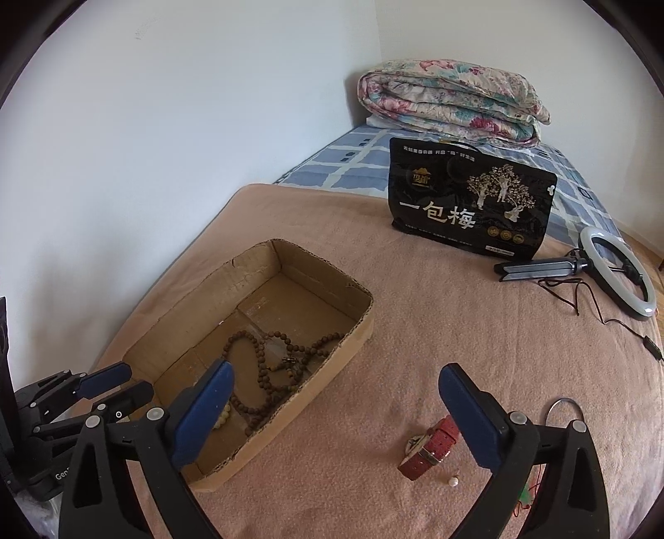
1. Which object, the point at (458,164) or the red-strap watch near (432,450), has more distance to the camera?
The point at (458,164) sits farther back.
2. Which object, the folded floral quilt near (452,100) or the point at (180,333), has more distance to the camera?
The folded floral quilt near (452,100) sits farther back.
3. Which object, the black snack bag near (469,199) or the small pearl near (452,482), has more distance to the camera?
The black snack bag sits farther back.
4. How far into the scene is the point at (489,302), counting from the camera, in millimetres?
284 millimetres, roughly.
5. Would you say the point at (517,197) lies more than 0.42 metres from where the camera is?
No
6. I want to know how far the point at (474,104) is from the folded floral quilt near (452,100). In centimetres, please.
Best guess: 8.0 centimetres.
